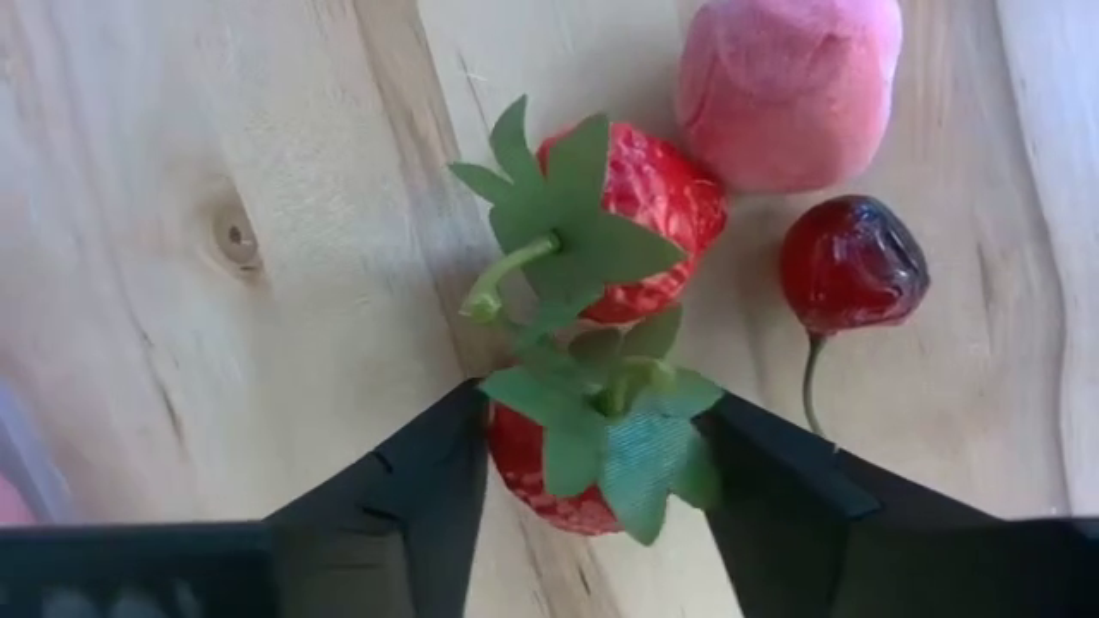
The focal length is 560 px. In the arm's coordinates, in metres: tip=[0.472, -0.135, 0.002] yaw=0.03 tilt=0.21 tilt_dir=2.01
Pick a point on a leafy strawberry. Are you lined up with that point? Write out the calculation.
Leafy strawberry: at (576, 450)
Going straight down, the gripper lands at: (601, 400)
Offset right in the image ≈ -0.004 m
Offset up in the image ≈ 0.002 m
Image right, in the arm's axes = (cos(yaw), sin(yaw)) = (cos(0.03), sin(0.03)) = (1.000, 0.030)
Image up, in the arm's axes = (-sin(yaw), cos(yaw)) = (-0.030, 1.000)
Move = offset right × image right + offset up × image up = -0.004 × (1.000, 0.030) + 0.002 × (-0.030, 1.000) = (-0.004, 0.002) m
New position = tip + move = (0.472, -0.135) + (-0.004, 0.002) = (0.468, -0.133) m
Distance to move = √((-0.004)² + 0.002²) = 0.004 m
Lined up (within 0.02 m)? 0.004 < 0.02, so yes
